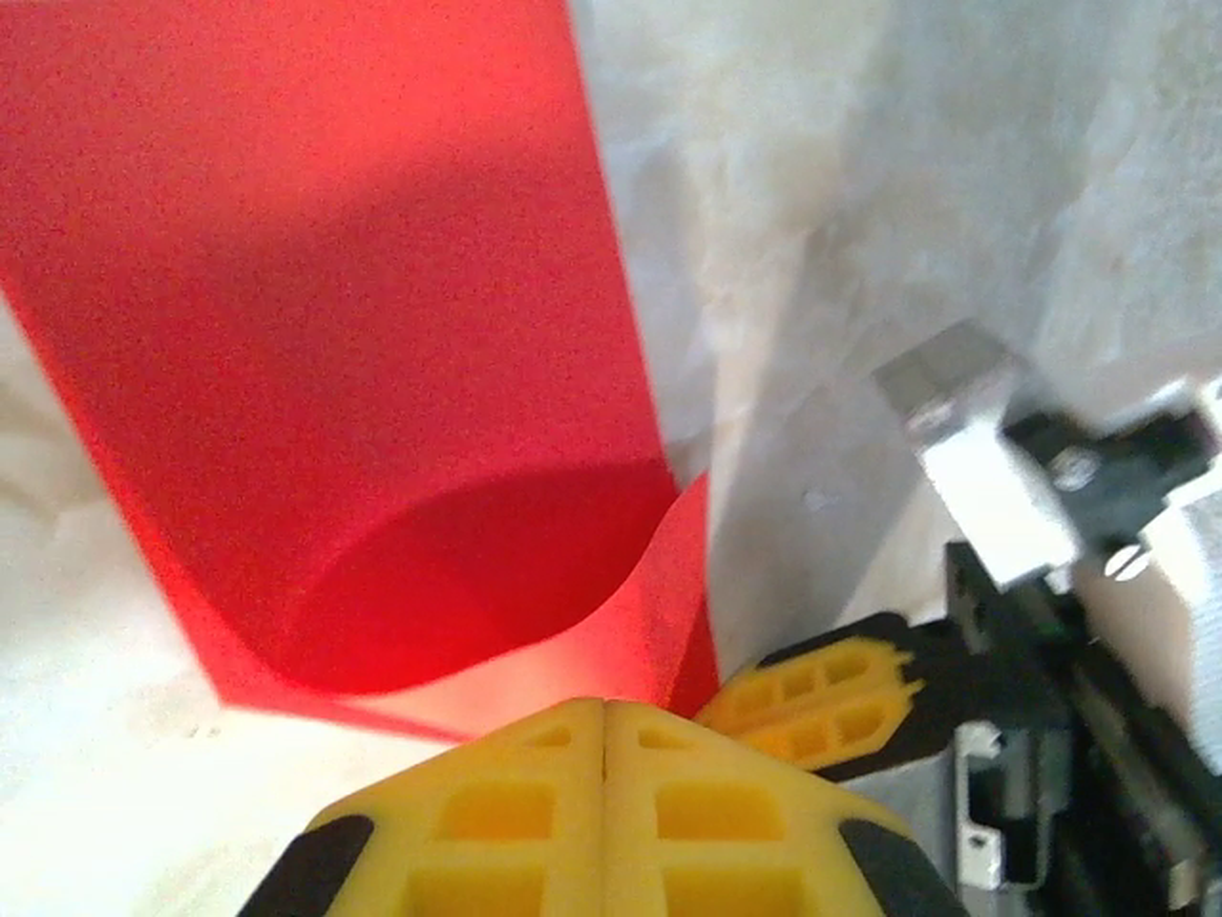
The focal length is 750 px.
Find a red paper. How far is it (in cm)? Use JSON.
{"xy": [312, 277], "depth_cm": 11.9}
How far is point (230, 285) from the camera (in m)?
0.113
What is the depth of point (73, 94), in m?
0.098
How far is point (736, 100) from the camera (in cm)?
16.6
